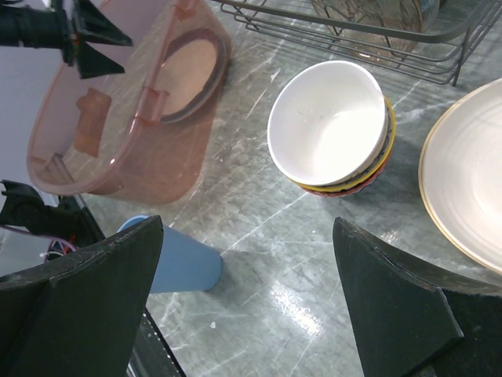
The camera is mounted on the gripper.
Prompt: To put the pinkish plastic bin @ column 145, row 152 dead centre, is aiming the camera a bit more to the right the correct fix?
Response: no

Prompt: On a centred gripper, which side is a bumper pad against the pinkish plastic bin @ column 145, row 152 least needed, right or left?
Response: right

